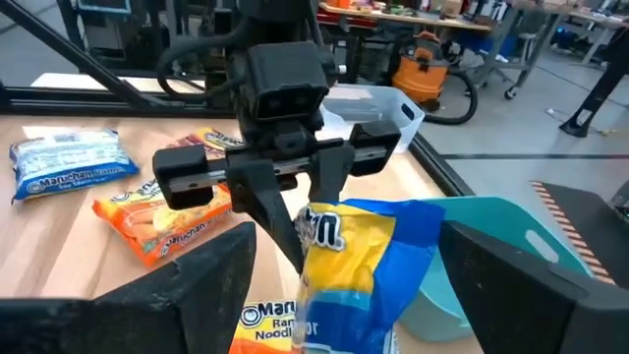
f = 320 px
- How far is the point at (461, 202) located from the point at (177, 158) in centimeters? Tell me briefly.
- Around 33.9 cm, point to point.
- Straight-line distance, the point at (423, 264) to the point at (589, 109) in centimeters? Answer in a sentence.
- The distance is about 375.1 cm.
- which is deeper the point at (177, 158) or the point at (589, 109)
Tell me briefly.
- The point at (589, 109).
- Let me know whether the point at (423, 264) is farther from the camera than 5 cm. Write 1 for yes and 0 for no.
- 1
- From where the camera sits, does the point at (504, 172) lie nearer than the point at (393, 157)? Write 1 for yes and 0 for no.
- 0
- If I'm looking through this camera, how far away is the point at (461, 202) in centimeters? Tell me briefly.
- Roughly 40.1 cm.
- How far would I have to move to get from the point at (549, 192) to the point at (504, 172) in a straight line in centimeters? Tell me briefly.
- ~29.4 cm
